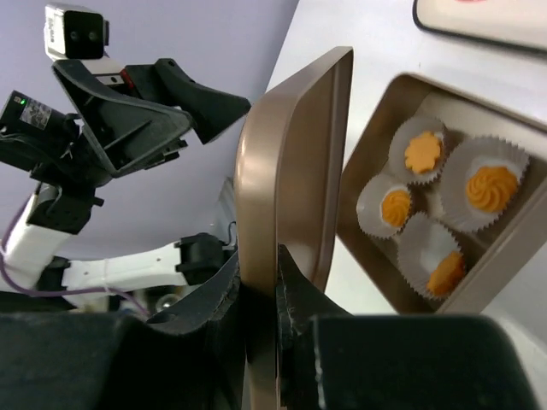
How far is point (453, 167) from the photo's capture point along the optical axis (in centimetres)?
30.9

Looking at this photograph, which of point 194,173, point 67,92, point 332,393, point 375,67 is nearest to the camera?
point 332,393

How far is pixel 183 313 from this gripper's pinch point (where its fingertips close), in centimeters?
7.6

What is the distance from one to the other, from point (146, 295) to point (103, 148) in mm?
555

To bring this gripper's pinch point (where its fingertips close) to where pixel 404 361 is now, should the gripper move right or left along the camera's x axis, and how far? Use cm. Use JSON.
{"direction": "right", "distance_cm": 1.7}

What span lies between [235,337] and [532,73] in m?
0.332

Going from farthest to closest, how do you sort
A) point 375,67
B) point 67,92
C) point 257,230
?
point 375,67 > point 67,92 > point 257,230

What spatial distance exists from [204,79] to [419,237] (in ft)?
1.850

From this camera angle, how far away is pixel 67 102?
63.8cm

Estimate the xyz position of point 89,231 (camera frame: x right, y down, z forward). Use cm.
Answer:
(-45.2, 5.7, 81.5)

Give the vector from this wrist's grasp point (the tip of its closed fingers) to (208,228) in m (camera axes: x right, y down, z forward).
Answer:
(-0.176, 0.039, 0.779)

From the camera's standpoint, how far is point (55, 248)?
1.540 ft

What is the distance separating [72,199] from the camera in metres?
0.382

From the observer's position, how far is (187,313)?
75mm

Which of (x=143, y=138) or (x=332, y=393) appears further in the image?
(x=143, y=138)

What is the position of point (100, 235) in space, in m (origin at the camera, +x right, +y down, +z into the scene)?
(-0.433, 0.069, 0.831)

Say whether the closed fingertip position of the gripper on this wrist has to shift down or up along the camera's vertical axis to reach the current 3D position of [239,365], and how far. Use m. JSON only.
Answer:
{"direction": "down", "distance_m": 0.028}

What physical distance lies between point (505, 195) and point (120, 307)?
0.702 meters

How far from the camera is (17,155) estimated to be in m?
0.331

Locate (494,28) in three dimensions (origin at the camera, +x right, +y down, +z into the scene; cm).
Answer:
(20.5, -16.7, 31.2)

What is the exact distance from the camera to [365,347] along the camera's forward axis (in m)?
0.032

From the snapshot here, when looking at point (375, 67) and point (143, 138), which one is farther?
point (375, 67)

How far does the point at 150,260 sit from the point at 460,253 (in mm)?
452

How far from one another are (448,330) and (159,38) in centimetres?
73.7

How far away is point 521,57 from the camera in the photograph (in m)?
0.290

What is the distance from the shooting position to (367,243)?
1.294 feet

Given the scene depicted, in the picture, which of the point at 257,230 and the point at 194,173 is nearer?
the point at 257,230
